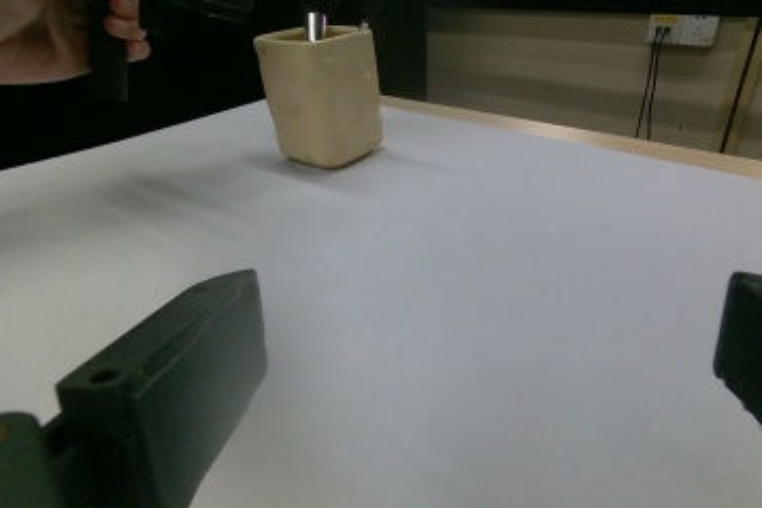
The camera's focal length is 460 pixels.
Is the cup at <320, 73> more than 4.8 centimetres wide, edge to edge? Yes.
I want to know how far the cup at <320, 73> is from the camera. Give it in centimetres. 37 centimetres.
